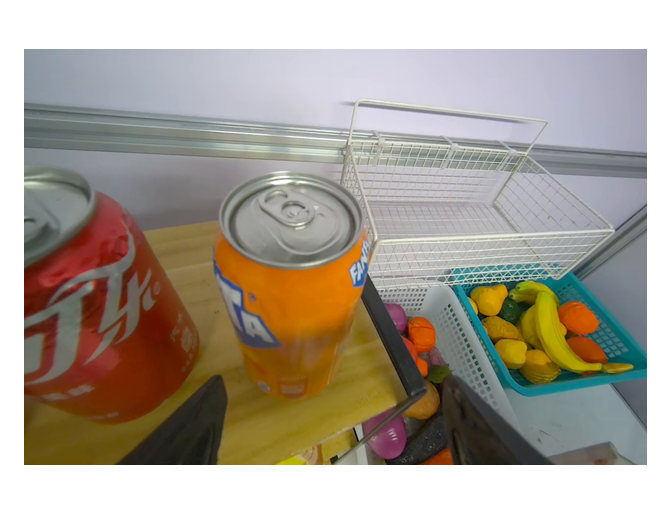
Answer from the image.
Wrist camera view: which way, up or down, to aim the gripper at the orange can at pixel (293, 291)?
up

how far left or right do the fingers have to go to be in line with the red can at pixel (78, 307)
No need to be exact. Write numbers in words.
eight centimetres to the left

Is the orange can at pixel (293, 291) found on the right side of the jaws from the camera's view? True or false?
false

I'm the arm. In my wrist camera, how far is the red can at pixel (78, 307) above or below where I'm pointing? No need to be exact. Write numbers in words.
four centimetres up

